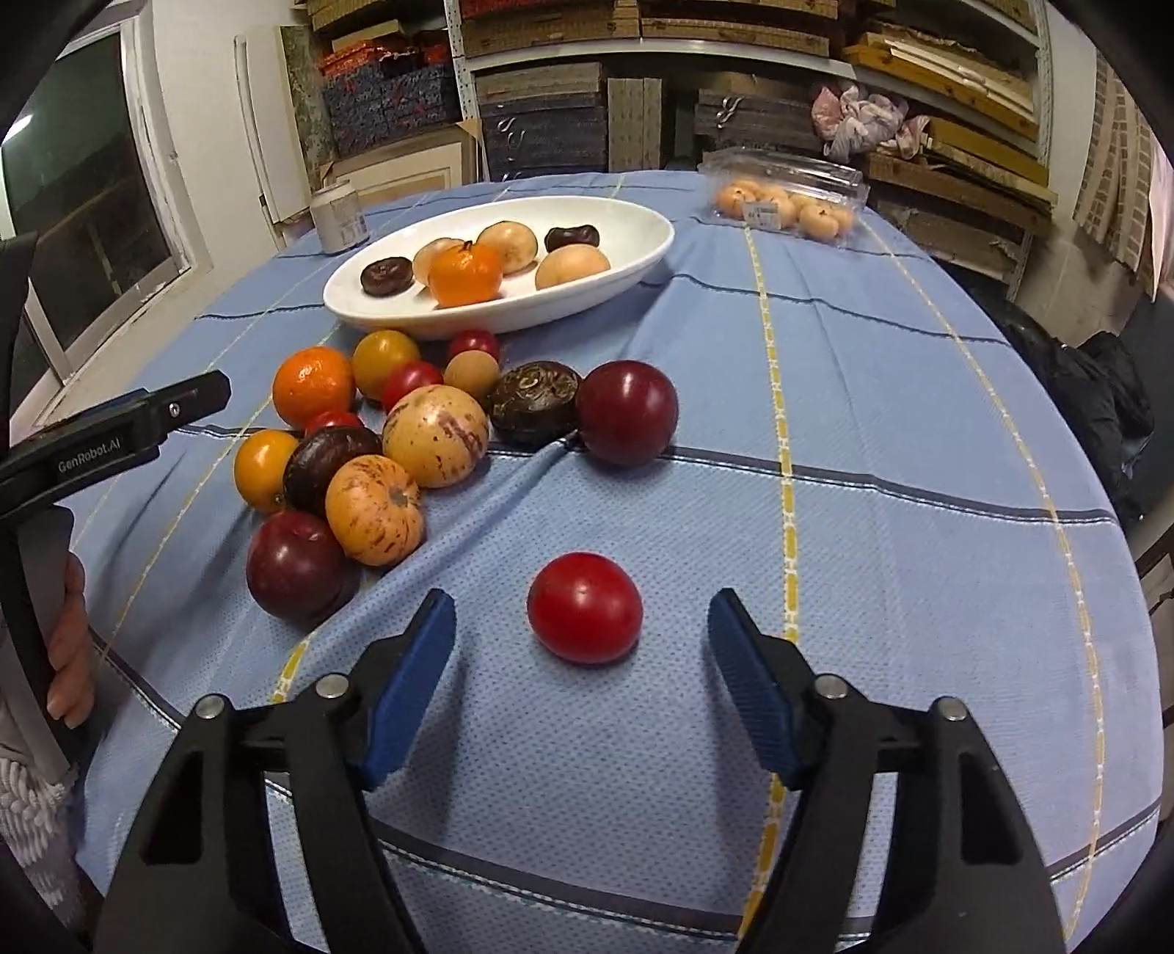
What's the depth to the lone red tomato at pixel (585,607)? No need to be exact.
12 centimeters
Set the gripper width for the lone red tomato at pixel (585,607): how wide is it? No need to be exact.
3 centimeters
